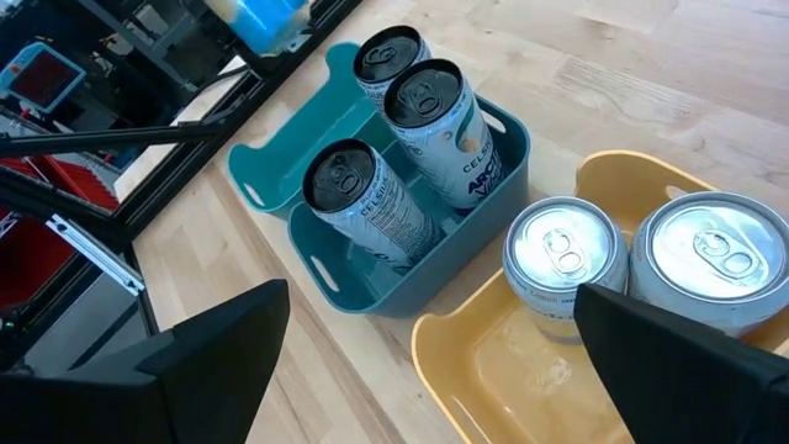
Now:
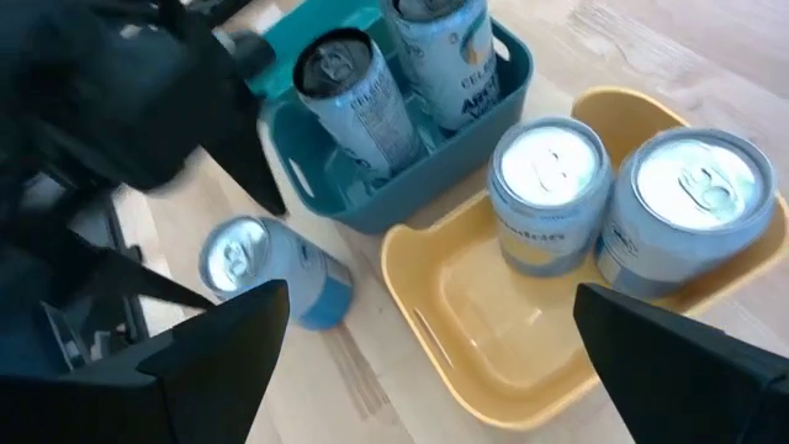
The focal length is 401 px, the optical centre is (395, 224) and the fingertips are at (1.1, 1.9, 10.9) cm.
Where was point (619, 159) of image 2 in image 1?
[632, 226]
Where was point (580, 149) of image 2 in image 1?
[589, 228]
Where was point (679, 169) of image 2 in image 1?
[693, 238]
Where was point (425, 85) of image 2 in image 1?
[429, 174]
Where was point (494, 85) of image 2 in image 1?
[496, 163]
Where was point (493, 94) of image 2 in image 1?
[496, 171]
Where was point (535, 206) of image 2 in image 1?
[555, 290]
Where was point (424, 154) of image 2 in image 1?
[439, 236]
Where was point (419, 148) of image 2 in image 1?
[434, 231]
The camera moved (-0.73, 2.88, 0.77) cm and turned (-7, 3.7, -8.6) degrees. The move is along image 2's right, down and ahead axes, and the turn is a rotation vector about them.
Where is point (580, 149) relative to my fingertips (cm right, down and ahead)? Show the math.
Same point in image 1: (589, 228)
Lens distortion: small
Corrected for the turn = (589, 228) rotated by (7, -3.7, 8.6) degrees = (559, 206)
Disparity in y = 206 − 149 = 57 px
Pixels from centre = 206 − 224 = -18 px
Depth = (focal length × move down − pixels from centre × move ahead) ÷ disparity = (401 × 2.88 − (-18) × 0.77) ÷ 57 = (1154.88 − (-13.86)) ÷ 57 = 1168.74 ÷ 57 = 20.5 cm
Right of the camera = (x − centre x) × depth ÷ focal length = (580 − 395) × 20.5 ÷ 401 = 9.5 cm
Down from the camera = (y − centre y) × depth ÷ focal length = (149 − 224) × 20.5 ÷ 401 = -3.8 cm
Offset = (right, down, depth) − fingertips = (9.5, -3.8, 20.5) − (1.1, 1.9, 10.9) = (8.4, -5.7, 9.6) cm
Would closing now pinch that exact spot? no
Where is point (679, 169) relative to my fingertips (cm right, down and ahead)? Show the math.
Same point in image 1: (693, 238)
Lens distortion: small
Corrected for the turn = (693, 238) rotated by (7, -3.7, 8.6) degrees = (652, 230)
Disparity in y = 230 − 169 = 61 px
Pixels from centre = 230 − 224 = 6 px
Depth = (focal length × move down − pixels from centre × move ahead) ÷ disparity = (401 × 2.88 − 6 × 0.77) ÷ 61 = (1154.88 − 4.62) ÷ 61 = 1150.26 ÷ 61 = 18.9 cm
Right of the camera ≈ 13.6 cm
Down from the camera ≈ -2.6 cm
Offset = (right, down, depth) − fingertips = (13.6, -2.6, 18.9) − (1.1, 1.9, 10.9) = (12.5, -4.5, 8.0) cm
Would closing now pinch that exact spot? no
